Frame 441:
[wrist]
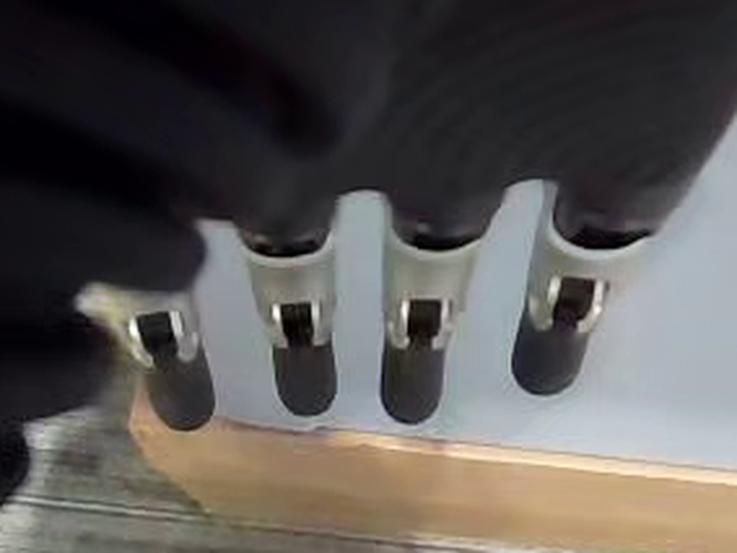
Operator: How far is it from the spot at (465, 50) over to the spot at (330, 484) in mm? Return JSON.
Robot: {"value_mm": 434}
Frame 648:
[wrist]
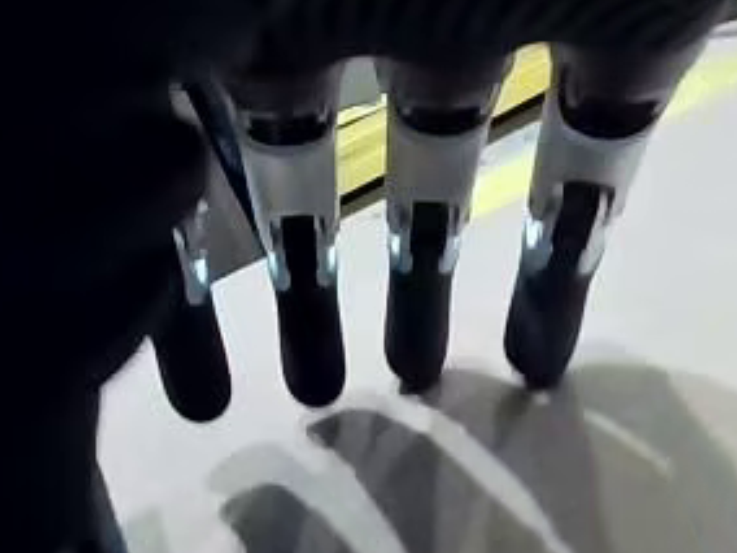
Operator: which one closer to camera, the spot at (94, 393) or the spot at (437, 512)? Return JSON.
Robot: {"value": "spot at (94, 393)"}
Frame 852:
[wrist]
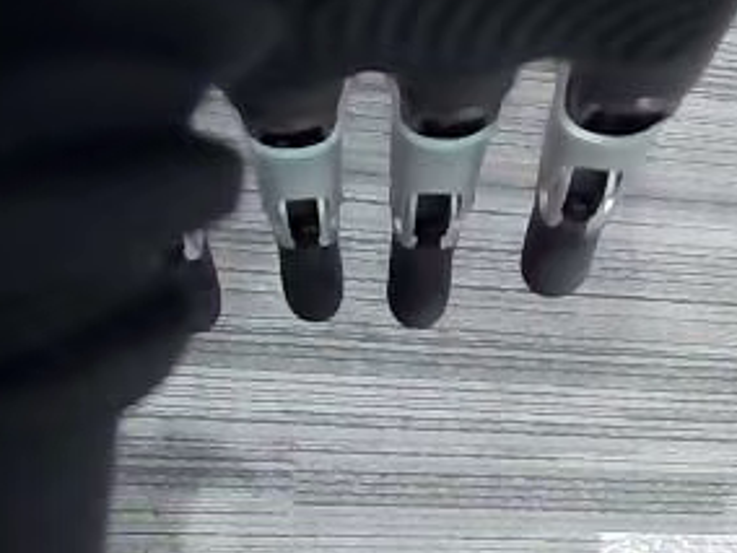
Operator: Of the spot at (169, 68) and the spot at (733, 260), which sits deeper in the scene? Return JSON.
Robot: {"value": "spot at (733, 260)"}
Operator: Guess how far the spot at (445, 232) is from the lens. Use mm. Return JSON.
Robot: {"value_mm": 207}
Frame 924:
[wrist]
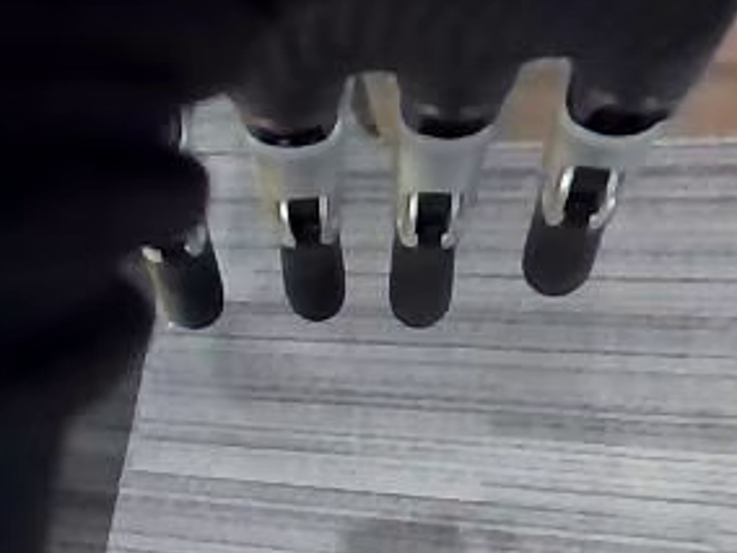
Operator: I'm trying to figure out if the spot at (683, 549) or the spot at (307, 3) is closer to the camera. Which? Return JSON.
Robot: {"value": "spot at (307, 3)"}
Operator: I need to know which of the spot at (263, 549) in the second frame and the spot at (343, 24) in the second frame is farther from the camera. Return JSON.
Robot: {"value": "spot at (263, 549) in the second frame"}
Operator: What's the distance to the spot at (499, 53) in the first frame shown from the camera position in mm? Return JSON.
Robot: {"value_mm": 84}
